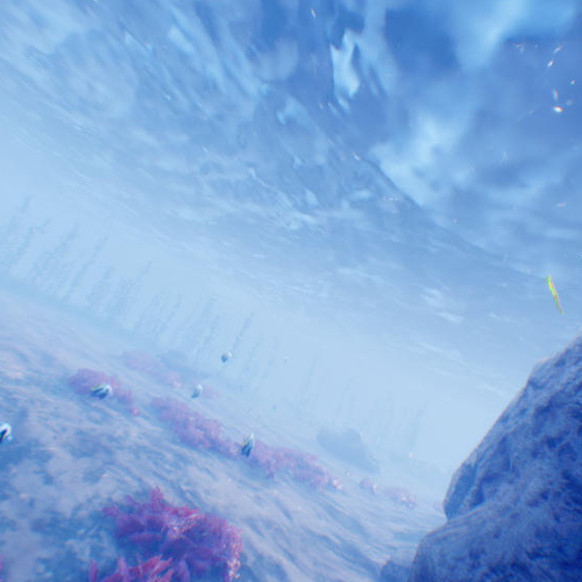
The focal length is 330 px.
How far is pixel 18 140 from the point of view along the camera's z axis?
3356cm

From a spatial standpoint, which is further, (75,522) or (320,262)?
(320,262)

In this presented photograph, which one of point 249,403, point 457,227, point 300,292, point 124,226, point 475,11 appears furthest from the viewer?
point 124,226

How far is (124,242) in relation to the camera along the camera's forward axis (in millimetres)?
63710

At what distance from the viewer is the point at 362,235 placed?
19696mm

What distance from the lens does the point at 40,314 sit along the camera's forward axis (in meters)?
23.0

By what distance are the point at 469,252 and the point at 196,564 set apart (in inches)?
643

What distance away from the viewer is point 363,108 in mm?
11531

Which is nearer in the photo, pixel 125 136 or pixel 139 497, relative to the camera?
pixel 139 497

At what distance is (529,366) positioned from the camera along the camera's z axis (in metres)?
27.1

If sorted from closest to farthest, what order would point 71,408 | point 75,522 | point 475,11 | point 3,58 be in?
point 75,522 → point 475,11 → point 71,408 → point 3,58

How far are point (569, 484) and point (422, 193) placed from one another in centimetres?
1167

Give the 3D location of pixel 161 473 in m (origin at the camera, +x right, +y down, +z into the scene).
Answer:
(-3.28, 4.62, 8.42)

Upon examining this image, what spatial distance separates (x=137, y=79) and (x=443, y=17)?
13.7 m

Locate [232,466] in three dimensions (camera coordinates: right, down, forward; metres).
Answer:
(-2.00, 5.99, 11.35)

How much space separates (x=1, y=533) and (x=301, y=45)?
1346 centimetres

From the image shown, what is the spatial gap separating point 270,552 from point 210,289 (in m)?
64.7

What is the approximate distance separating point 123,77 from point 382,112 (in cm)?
1288

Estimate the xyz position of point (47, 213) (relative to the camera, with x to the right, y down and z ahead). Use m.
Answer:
(-54.70, -17.39, 75.16)

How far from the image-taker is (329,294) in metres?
33.9

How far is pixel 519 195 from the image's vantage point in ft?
39.1

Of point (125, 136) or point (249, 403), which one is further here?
point (249, 403)

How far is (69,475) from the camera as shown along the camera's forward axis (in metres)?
6.83
